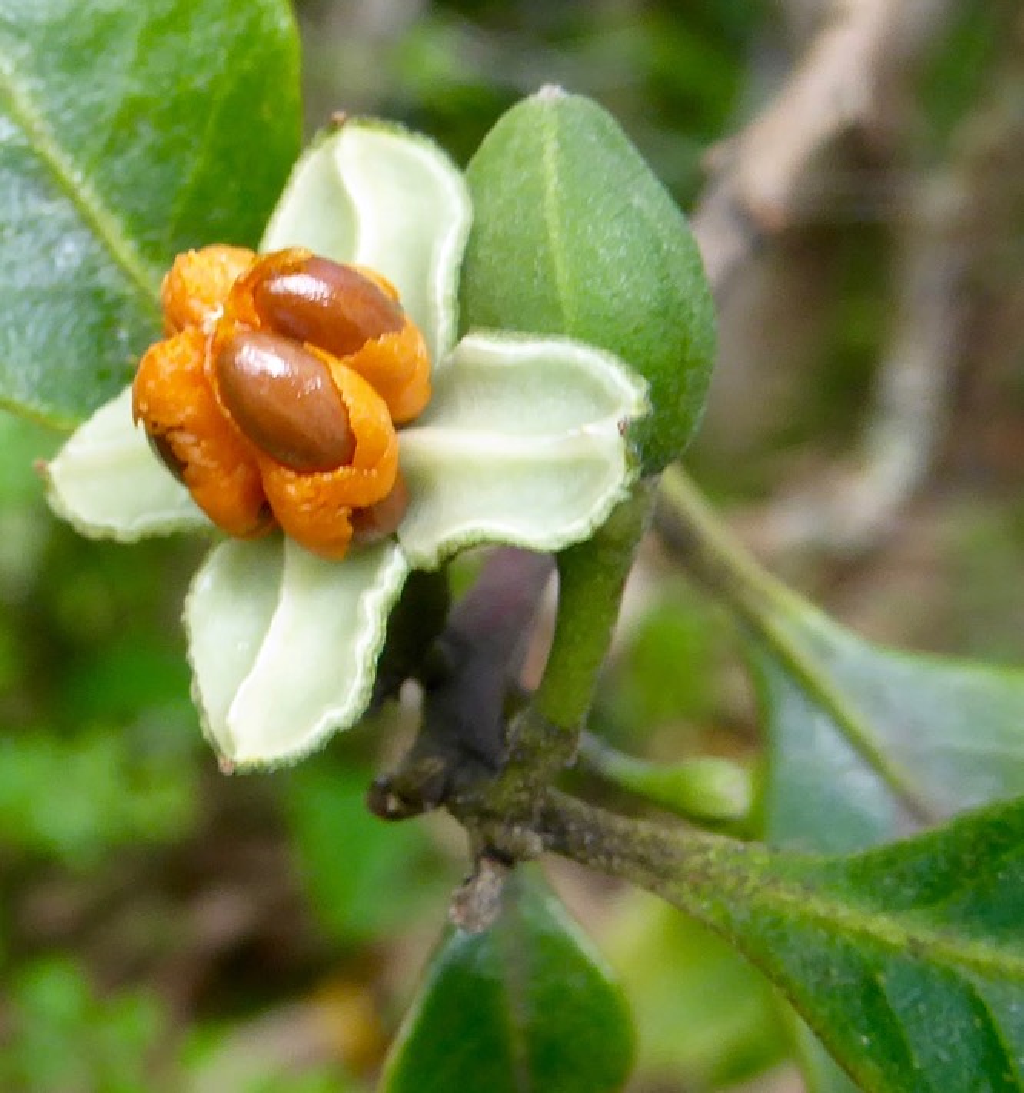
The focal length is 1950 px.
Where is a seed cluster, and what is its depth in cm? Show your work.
Position in the image: (283, 392)
Endpoints: (203, 248), (363, 540)
Apparent size = sqrt((363 - 203)^2 + (540 - 248)^2) = 333 px
True size ≈ 1.3 cm
Depth = focal length * true size / apparent size = 1950 * 1.3 / 333 = 7.6 cm
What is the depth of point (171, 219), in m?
0.09
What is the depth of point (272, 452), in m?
0.07
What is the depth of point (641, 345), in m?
0.08
